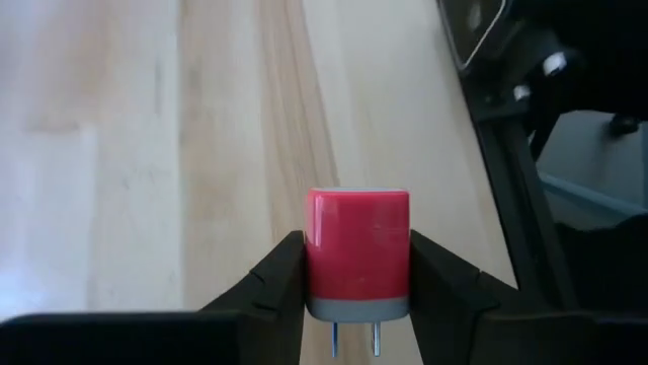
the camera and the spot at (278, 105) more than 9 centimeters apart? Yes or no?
Yes.
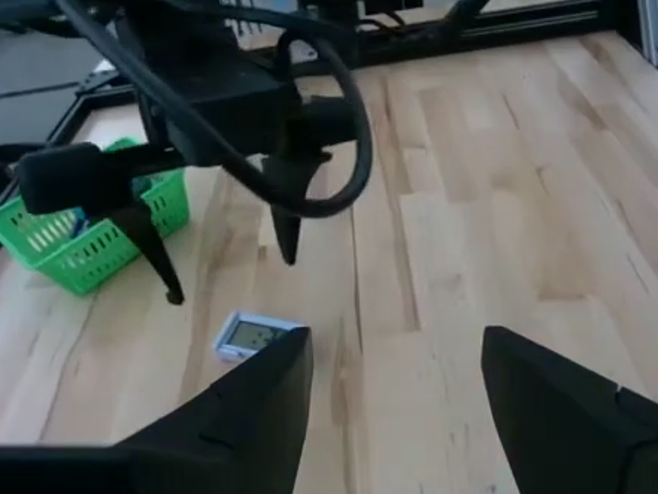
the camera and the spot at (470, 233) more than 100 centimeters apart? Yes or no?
No.
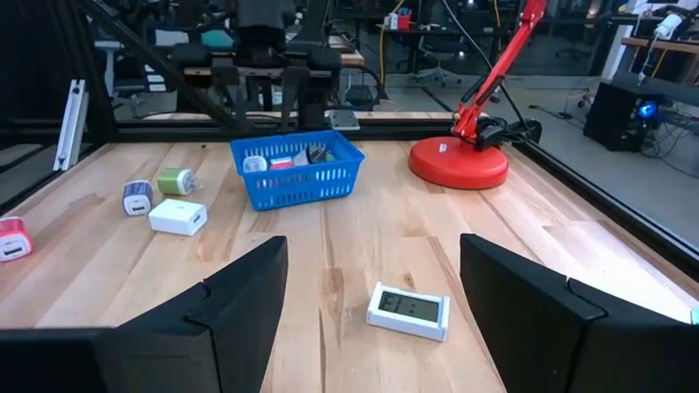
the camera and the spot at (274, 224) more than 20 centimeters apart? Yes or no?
Yes.
